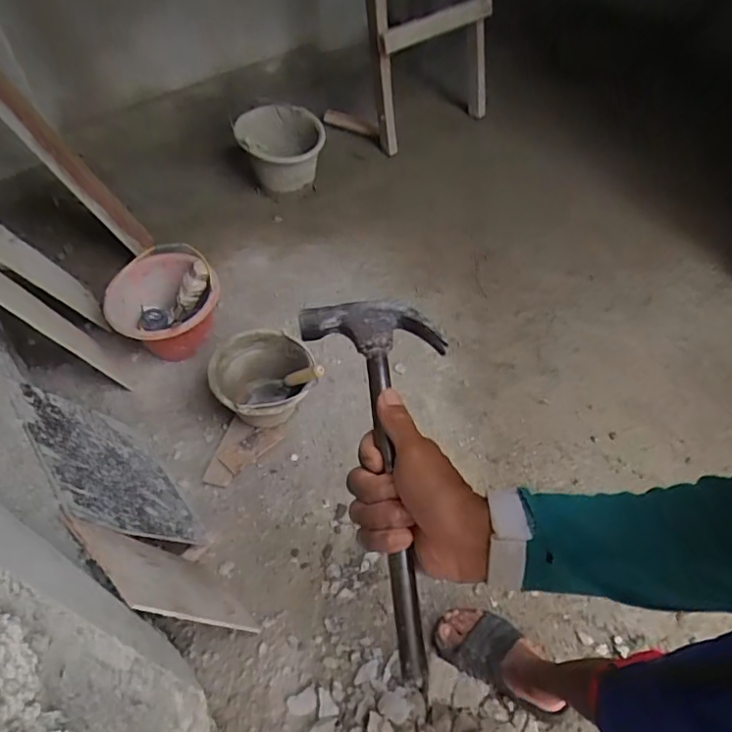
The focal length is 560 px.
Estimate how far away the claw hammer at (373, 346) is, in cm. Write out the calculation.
Opposite edges: (310, 306), (424, 686)
True size across the view ≈ 31.8 cm
Size in the image = sqrt((424 - 310)^2 + (686 - 306)^2) = 397 px
Depth = focal length * true size / size in the image = 560 * 31.8 / 397 = 44.9 cm
